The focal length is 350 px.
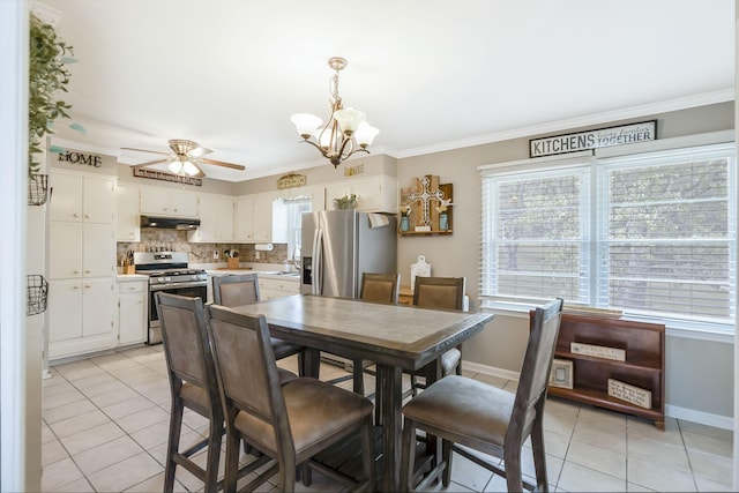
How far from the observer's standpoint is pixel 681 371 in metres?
2.77

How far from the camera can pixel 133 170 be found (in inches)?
188

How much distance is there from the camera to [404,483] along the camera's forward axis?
166 cm

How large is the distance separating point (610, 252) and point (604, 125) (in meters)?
1.12

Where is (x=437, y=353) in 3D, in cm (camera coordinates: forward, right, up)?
(161, 31, -49)

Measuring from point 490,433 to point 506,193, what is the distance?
266cm

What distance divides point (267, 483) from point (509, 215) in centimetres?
307

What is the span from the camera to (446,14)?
1808 millimetres

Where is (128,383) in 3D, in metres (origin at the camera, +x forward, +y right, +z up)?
(3.37, -2.30, -1.31)

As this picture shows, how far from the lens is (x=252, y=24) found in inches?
74.7

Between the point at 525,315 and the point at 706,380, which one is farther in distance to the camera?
the point at 525,315

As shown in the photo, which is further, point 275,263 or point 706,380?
point 275,263

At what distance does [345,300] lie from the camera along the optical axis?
280 cm

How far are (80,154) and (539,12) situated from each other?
4.69m

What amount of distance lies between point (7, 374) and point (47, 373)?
11.6 feet

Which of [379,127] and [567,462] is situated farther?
[379,127]

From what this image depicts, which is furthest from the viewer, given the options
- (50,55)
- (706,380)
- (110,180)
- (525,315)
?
(110,180)

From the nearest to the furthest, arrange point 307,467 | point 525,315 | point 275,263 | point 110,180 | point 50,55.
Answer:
point 50,55
point 307,467
point 525,315
point 110,180
point 275,263

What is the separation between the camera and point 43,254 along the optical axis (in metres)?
1.50

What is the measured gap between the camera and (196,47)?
2.11 metres

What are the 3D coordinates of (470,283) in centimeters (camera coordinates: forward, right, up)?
(383, 110, -40)

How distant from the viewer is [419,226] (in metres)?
4.04

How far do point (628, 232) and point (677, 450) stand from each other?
5.35 feet
